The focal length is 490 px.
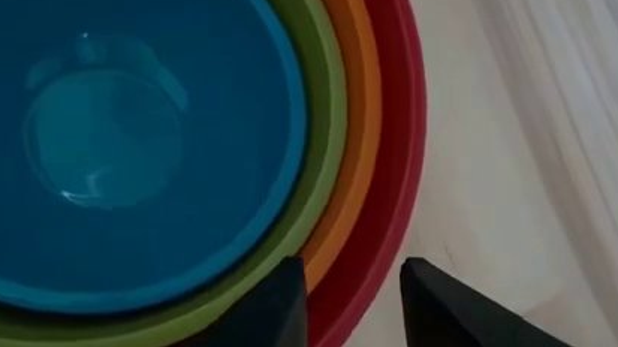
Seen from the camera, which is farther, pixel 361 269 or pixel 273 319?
pixel 361 269

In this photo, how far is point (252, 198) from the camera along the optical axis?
0.192m

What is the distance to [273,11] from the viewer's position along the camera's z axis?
208 mm

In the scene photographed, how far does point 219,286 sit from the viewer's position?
171 mm

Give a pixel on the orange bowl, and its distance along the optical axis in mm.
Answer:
[352,84], 195 mm

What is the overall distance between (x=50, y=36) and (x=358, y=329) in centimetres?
21.0

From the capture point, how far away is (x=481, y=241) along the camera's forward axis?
311 millimetres

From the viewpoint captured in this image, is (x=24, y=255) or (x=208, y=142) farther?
(x=208, y=142)

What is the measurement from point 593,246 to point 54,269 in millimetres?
344

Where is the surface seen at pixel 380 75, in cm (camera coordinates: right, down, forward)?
(2.8, -3.8, 19.3)

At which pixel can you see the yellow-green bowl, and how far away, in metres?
(311, 219), 0.180 metres

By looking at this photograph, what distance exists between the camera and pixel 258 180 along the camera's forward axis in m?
0.197

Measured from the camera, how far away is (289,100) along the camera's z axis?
0.654ft

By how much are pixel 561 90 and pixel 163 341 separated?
0.343 metres

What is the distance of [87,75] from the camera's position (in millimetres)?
223

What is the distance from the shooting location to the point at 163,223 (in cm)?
20.2

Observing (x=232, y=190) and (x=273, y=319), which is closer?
(x=273, y=319)

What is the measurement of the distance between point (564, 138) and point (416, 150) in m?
0.236

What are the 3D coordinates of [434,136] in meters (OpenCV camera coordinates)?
(0.081, -0.024, 0.317)
